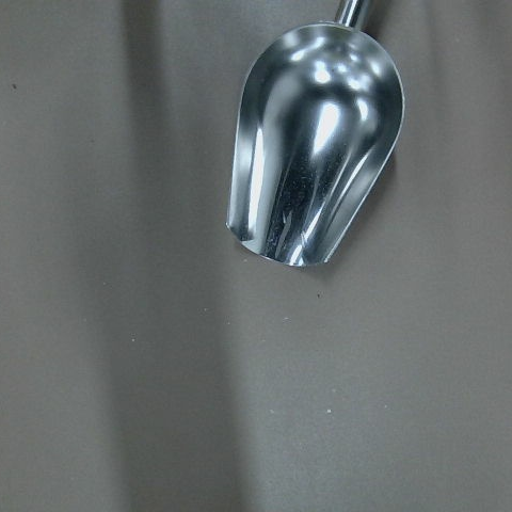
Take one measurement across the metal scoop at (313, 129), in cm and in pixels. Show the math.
True size ≈ 9.5 cm
Endpoints: (239, 115), (394, 146)
Apparent size = sqrt((394 - 239)^2 + (146 - 115)^2) = 158 px
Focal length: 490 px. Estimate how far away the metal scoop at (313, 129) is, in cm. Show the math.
Distance from the camera = focal length * true size / apparent size = 490 * 9.5 / 158 = 29.5 cm
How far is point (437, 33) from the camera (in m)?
0.325
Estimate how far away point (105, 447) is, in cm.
34.2
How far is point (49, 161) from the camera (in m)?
0.335
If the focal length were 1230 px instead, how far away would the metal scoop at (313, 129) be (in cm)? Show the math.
Distance from the camera = focal length * true size / apparent size = 1230 * 9.5 / 158 = 74.0 cm
